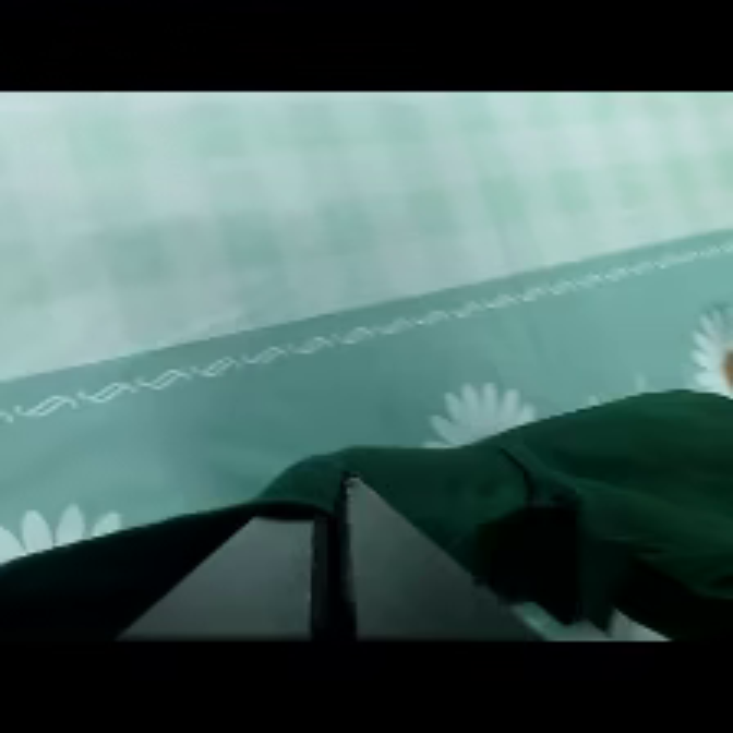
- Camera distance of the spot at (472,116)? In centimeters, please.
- Roughly 64.1 cm from the viewpoint.
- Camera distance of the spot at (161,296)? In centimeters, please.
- Roughly 48.0 cm from the viewpoint.
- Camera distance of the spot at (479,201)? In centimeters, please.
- Roughly 62.3 cm from the viewpoint.
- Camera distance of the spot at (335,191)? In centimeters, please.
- Roughly 56.1 cm from the viewpoint.
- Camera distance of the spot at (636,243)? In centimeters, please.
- Roughly 69.9 cm from the viewpoint.
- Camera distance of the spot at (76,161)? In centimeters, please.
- Roughly 47.6 cm from the viewpoint.
